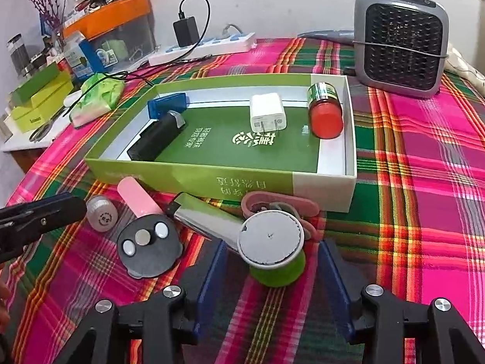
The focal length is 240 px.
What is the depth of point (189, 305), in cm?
7.2
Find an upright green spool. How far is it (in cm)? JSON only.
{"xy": [274, 251], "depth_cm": 11.0}
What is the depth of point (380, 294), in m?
0.073
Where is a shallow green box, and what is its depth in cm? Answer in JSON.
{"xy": [194, 177], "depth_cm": 15.8}
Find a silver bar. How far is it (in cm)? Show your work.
Position in the image: (206, 217)
Endpoints: (201, 234), (214, 207)
Span in pixels = √((214 - 201)² + (234 - 207)²) = 30 px
True span ≈ 2.0 cm
Distance = focal length · true span / span in pixels = 240 · 2.0 / 30 = 16.0 cm
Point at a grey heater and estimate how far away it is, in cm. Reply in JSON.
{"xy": [400, 44], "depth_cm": 20.8}
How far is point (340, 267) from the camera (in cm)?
9.1
